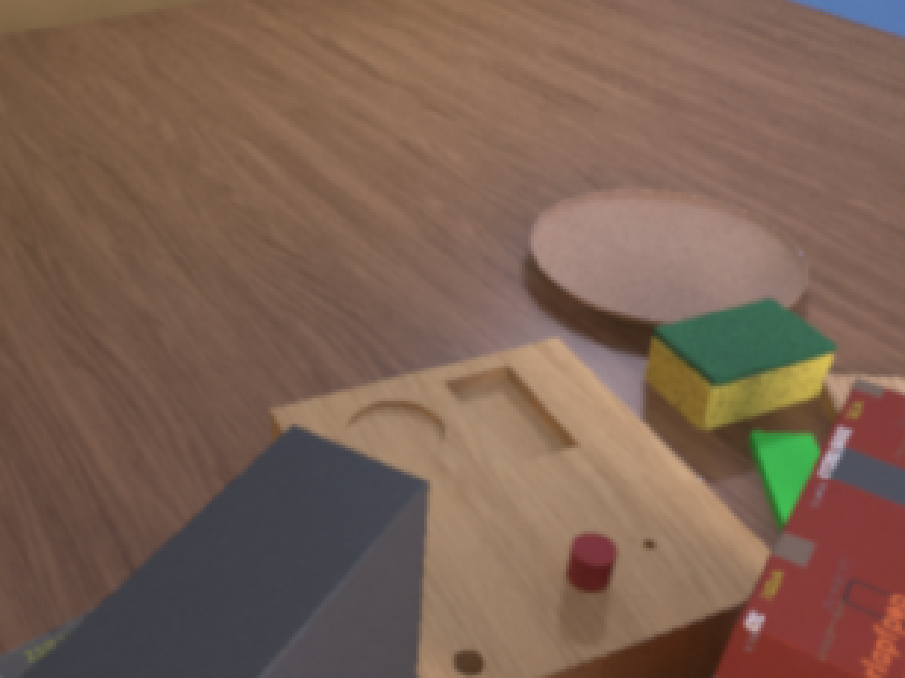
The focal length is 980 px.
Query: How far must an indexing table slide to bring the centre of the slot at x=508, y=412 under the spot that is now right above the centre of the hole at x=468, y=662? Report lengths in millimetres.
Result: 154 mm
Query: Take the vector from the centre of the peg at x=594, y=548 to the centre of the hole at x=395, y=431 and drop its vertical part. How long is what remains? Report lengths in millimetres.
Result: 120 mm
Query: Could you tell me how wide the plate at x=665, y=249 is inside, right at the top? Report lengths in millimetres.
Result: 189 mm
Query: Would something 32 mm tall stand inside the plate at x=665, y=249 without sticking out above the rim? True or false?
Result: False
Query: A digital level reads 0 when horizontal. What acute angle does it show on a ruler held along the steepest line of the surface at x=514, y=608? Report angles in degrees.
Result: 0°
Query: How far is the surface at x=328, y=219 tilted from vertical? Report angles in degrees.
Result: 90°
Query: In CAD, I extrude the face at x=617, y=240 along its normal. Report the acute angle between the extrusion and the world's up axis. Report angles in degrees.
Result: 1°
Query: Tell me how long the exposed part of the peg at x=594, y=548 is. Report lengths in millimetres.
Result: 16 mm
